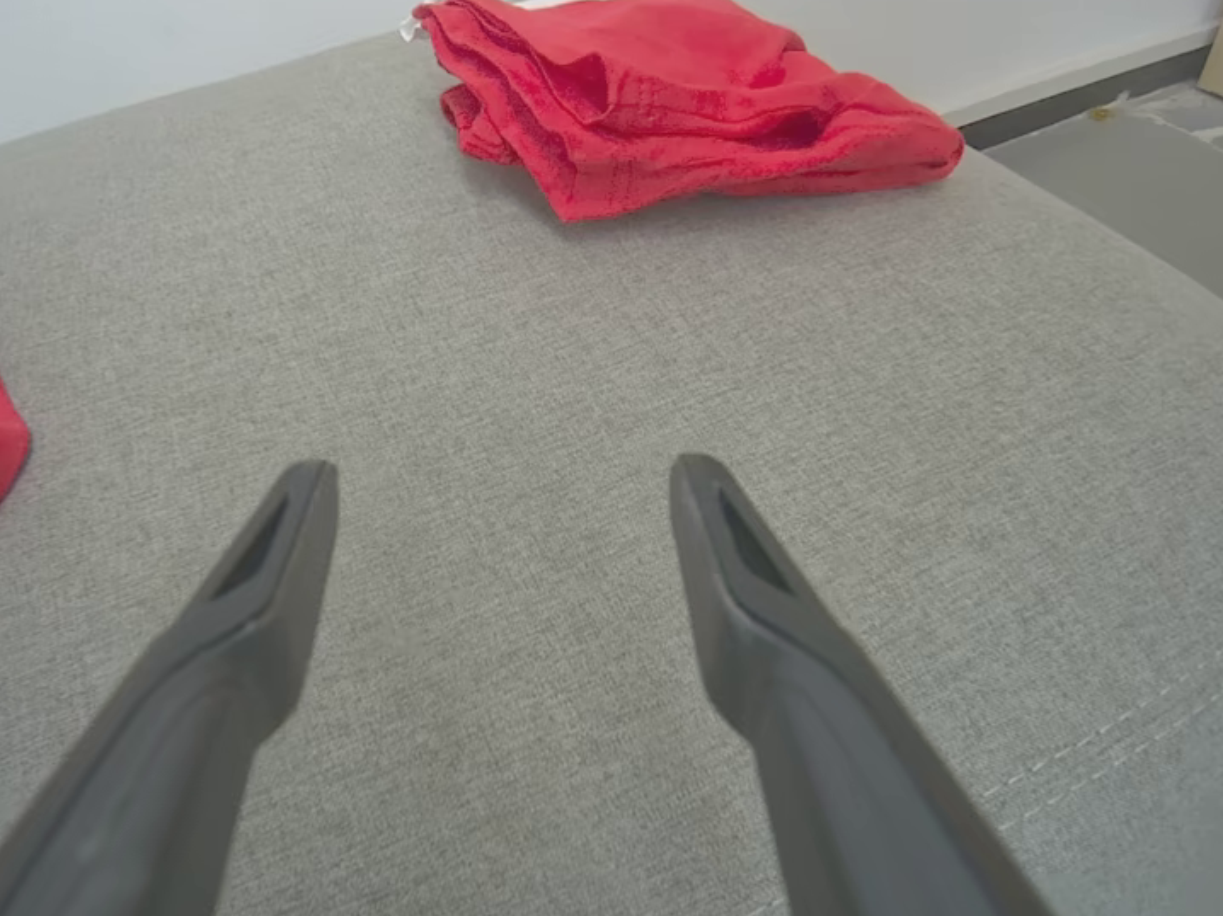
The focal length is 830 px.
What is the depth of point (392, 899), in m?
0.17
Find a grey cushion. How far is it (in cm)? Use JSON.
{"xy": [1072, 492], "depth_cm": 20.5}
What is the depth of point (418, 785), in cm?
17.8
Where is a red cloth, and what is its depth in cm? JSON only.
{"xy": [648, 92], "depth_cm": 24.9}
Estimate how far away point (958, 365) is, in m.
0.23
